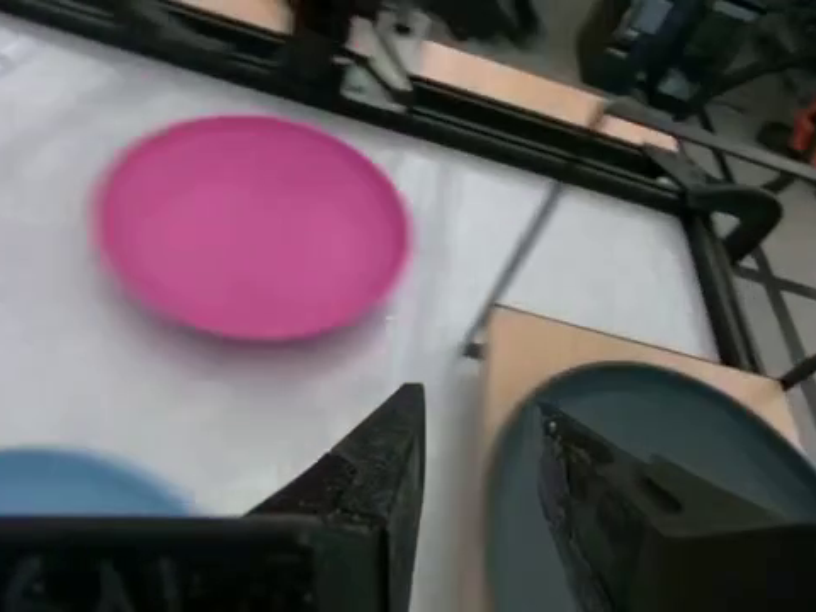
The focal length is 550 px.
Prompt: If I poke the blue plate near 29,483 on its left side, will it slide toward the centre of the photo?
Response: Yes.

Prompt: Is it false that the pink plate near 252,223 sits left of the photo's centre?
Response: No.

